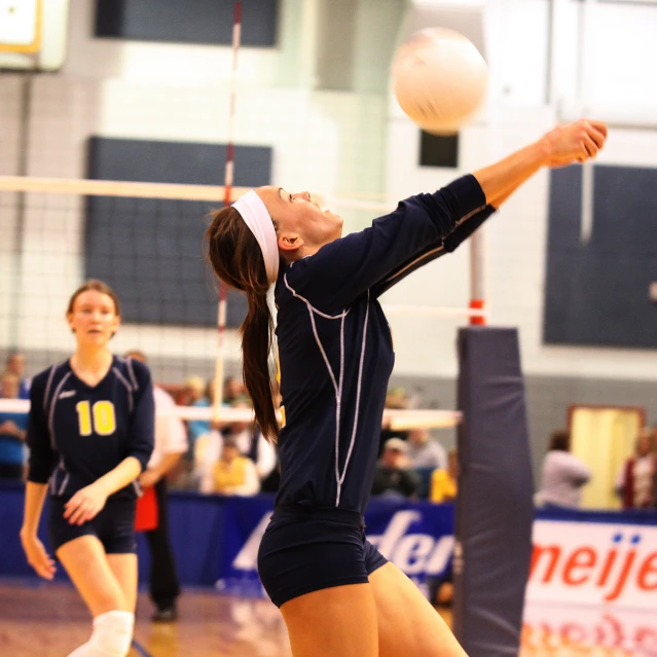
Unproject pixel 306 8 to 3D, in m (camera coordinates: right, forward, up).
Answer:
(-0.24, 22.75, 3.62)

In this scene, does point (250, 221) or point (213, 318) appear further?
point (213, 318)

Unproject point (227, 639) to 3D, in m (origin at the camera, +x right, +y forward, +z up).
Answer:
(-0.55, 11.02, -1.70)

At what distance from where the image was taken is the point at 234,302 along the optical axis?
20.2 meters

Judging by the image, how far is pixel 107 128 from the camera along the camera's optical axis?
883 inches

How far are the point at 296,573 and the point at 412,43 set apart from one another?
6.01 ft

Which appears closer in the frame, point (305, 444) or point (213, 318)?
point (305, 444)

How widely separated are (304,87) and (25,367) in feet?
15.7

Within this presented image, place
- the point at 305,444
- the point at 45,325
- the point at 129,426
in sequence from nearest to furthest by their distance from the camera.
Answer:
1. the point at 305,444
2. the point at 129,426
3. the point at 45,325

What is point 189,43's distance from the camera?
896 inches

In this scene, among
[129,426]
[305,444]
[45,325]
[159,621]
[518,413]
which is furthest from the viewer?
[45,325]

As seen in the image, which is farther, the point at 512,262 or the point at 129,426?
the point at 512,262

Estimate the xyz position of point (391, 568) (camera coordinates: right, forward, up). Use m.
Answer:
(0.14, 4.54, -0.54)

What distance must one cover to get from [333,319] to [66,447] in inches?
120

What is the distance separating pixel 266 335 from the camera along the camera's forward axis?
4572 mm

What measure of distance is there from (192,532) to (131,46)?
9.63 metres

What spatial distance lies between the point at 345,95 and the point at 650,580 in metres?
9.43

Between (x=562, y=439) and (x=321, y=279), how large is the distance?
12.0 m

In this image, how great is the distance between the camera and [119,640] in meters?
6.33

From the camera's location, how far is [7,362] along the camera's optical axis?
18504mm

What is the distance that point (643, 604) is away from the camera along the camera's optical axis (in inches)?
573

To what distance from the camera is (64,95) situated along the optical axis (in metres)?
22.3

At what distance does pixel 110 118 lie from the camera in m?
22.4
